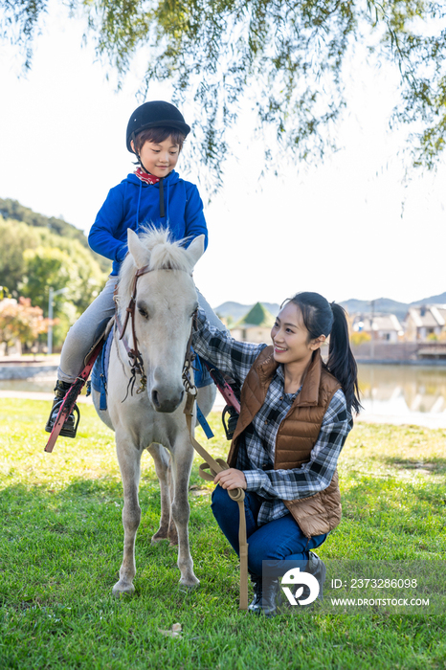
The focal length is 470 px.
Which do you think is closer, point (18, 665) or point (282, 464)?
point (18, 665)

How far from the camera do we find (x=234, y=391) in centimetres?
345

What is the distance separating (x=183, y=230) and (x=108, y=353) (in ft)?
3.43

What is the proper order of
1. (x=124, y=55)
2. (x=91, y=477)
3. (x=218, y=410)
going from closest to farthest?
1. (x=91, y=477)
2. (x=124, y=55)
3. (x=218, y=410)

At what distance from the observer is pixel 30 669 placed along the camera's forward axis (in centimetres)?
209

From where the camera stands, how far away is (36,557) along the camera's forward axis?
132 inches

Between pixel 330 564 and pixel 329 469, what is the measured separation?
972 mm

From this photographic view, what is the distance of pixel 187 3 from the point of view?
21.4 feet

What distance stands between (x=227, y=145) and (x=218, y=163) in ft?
0.96

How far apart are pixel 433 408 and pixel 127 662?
15353 mm

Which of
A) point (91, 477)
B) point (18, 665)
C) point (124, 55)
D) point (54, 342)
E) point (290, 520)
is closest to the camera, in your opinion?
point (18, 665)

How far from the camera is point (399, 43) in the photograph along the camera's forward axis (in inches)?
261

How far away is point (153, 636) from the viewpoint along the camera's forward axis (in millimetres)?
2316

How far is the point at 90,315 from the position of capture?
349 centimetres

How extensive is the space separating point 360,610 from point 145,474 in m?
3.90

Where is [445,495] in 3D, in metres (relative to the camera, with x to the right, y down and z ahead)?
(2.34, 1.69, 4.97)

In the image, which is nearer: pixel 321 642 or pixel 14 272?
pixel 321 642

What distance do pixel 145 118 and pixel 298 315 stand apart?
173 centimetres

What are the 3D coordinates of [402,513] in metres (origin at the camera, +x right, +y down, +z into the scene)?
(1.66, 1.65, 4.38)

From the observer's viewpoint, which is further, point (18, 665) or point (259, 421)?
point (259, 421)

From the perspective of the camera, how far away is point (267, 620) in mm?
2465

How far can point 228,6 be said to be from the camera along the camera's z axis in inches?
251

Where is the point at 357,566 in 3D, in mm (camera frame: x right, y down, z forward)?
(894, 1537, 3139)
